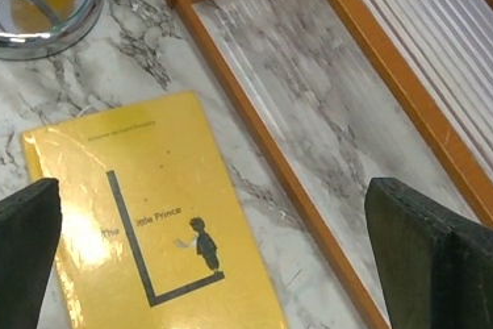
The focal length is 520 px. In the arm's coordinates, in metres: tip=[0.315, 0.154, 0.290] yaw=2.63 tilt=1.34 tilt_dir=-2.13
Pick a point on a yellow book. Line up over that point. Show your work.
Yellow book: pixel (166, 284)
Going straight down, the gripper lands at: (141, 303)
Offset right in the picture ≈ 0.017 m
Offset up in the picture ≈ 0.013 m
Picture right, in the arm's axes = (cos(yaw), sin(yaw)) = (cos(2.63), sin(2.63)) = (-0.872, 0.490)
Picture up, in the arm's axes = (-sin(yaw), cos(yaw)) = (-0.490, -0.872)
Move = offset right · picture right + offset up · picture up = 0.017 · (-0.872, 0.490) + 0.013 · (-0.490, -0.872) = (-0.021, -0.003) m
New position = tip + move = (0.315, 0.154) + (-0.021, -0.003) = (0.294, 0.151) m
Length of the move = √((-0.021)² + (-0.003)²) = 0.021 m
Lined up to begin with (within 0.02 m)? 0.021 ≥ 0.02, so no
